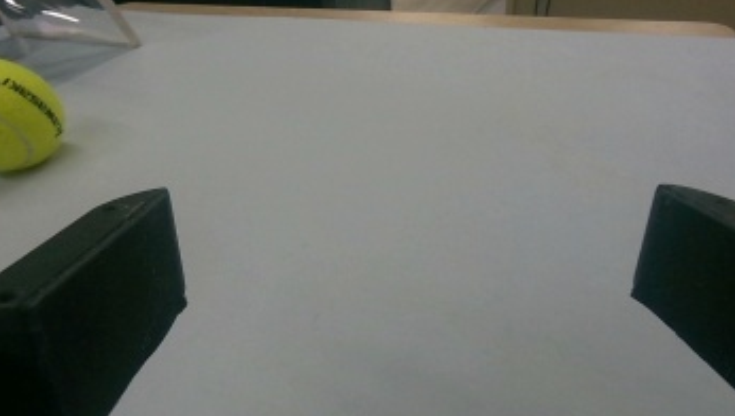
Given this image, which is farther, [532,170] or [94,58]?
[94,58]

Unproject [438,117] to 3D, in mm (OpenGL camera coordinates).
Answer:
(45, 57, -291)

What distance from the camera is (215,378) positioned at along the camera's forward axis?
16.0 cm

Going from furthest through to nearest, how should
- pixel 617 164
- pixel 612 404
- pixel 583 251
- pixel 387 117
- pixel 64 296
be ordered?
pixel 387 117 → pixel 617 164 → pixel 583 251 → pixel 612 404 → pixel 64 296

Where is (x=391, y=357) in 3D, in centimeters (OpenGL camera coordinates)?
(0.9, -5.2, -16.0)

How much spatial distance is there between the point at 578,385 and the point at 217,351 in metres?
0.125

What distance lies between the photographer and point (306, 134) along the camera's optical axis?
28.9 cm

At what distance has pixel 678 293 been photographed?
0.265 ft

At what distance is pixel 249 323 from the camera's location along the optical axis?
17.7 cm

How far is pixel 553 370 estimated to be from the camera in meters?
0.151

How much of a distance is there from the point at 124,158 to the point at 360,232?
0.173m

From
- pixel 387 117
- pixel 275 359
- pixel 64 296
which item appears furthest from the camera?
pixel 387 117

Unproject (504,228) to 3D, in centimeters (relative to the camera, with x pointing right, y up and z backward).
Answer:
(6.1, -0.9, -20.6)

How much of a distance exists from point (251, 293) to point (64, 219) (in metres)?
0.128

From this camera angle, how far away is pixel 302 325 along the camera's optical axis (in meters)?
0.174

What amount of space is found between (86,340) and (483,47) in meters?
0.364

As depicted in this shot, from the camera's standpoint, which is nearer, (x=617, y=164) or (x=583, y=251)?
(x=583, y=251)

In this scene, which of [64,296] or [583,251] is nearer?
[64,296]

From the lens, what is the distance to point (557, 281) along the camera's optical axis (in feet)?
0.591

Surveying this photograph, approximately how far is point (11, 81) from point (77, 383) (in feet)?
0.903

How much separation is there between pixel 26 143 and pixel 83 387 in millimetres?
267

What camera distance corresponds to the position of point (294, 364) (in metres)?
0.162

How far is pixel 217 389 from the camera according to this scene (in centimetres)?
15.7
